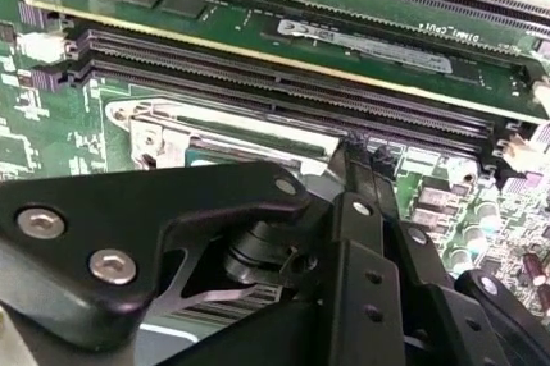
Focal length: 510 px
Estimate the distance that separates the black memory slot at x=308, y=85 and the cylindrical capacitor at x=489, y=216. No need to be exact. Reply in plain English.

The Euclidean distance from the black memory slot at x=308, y=85 to the cylindrical capacitor at x=489, y=216 measures 3 in.

